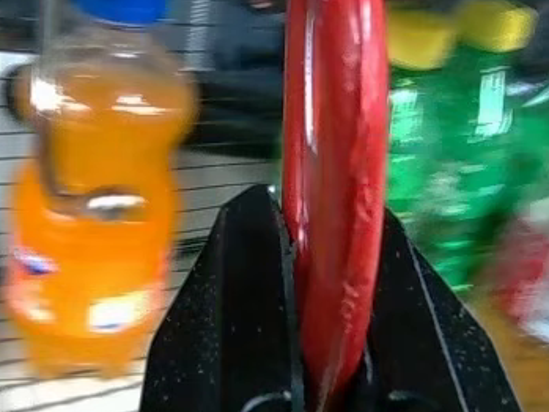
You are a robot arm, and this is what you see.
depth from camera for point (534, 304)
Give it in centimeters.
22.1
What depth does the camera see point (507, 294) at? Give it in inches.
9.4
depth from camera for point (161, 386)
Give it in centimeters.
6.4
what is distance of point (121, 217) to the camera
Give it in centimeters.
22.5
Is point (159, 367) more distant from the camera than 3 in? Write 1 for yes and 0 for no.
0
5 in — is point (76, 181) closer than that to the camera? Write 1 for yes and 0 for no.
0
